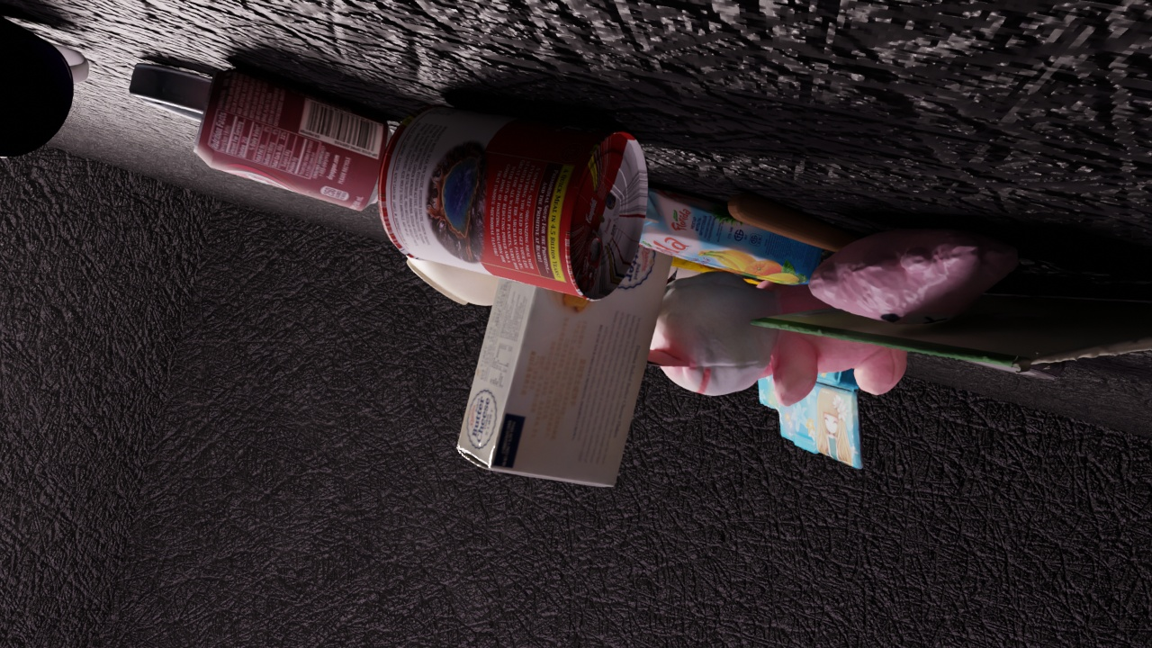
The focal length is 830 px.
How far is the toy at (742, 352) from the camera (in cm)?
66.0
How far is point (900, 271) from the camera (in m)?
0.417
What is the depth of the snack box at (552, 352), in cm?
58.2
